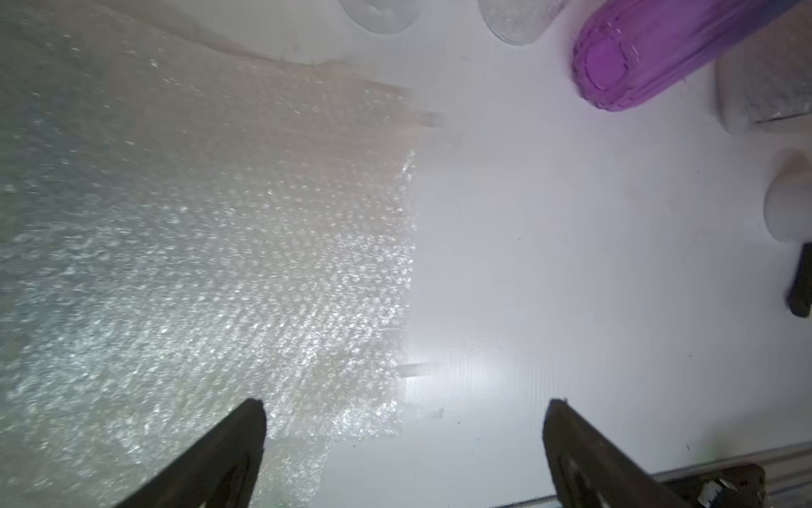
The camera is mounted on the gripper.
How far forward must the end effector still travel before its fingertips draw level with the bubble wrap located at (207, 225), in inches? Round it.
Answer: 6 in
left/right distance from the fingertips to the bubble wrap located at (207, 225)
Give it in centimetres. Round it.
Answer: left by 16 cm
